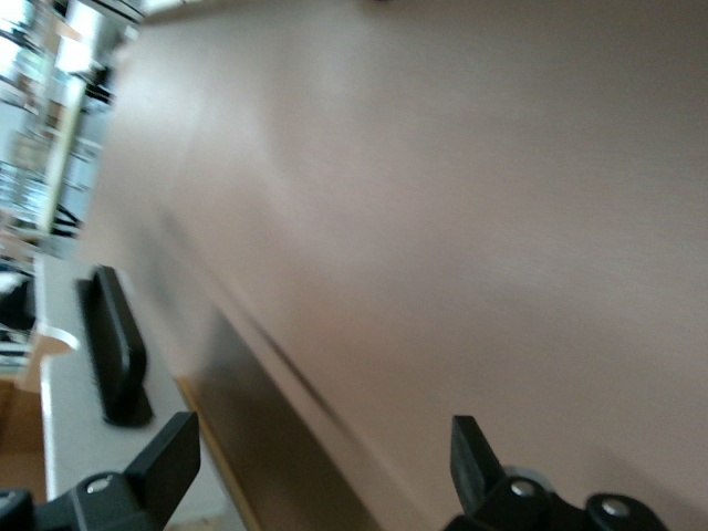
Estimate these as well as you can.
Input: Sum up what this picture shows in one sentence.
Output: A tilted close-up of a smooth pinkish-beige surface beside a pale panel with a black handle-like fitting, with black gripper fingers in the foreground.
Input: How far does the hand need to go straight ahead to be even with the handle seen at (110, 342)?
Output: 16.7cm
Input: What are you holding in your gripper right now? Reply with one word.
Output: Nothing
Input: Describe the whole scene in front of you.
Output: A large, plain pinkish-beige surface fills most of the view, with two black gripper fingers at the bottom edge. On the left there is a light-coloured panel with a black handle-like piece on it, next to some brown wood-like material. Beyond that, the upper left shows a bright, blurry, cluttered background.
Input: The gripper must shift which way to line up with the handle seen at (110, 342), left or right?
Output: left
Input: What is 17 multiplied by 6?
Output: It's 102
